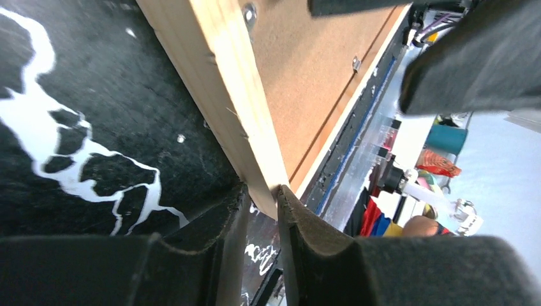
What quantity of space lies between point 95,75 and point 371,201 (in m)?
1.234

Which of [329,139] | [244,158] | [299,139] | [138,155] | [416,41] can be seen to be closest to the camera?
[138,155]

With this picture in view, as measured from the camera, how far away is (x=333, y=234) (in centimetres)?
8.0

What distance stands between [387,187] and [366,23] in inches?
39.63

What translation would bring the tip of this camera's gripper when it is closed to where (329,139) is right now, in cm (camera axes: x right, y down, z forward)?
(4.9, -2.9, 5.4)

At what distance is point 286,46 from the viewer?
0.428 feet

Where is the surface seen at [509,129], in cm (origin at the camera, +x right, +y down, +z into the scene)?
(202.9, -22.1, 226.3)

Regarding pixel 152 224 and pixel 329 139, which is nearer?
pixel 152 224

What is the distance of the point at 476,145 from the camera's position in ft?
7.624

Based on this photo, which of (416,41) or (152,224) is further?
(416,41)

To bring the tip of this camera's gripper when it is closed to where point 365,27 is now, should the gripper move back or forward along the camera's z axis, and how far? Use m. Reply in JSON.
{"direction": "forward", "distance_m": 0.065}

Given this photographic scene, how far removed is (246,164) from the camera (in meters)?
0.122

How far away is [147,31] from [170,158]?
0.043 meters

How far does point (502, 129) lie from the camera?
2281 millimetres

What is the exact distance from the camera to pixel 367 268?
0.039 m

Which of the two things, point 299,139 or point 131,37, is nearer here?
point 131,37

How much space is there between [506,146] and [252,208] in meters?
2.861

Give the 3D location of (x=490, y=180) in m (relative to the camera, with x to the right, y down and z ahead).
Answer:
(1.851, 0.200, 2.233)

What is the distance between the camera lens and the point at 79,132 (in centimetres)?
6.8

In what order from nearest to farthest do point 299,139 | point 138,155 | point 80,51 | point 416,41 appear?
point 80,51 < point 138,155 < point 299,139 < point 416,41

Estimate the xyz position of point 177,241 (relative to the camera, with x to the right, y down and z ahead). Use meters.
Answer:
(-0.024, 0.023, 0.073)

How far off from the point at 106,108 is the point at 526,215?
2.936 m

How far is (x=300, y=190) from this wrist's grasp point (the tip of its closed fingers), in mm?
48

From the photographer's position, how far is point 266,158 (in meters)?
0.120

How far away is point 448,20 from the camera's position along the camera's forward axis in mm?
451

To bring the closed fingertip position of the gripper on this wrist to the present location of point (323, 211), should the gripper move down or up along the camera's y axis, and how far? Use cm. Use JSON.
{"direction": "down", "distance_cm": 6.1}

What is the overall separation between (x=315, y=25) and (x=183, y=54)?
3.68 inches
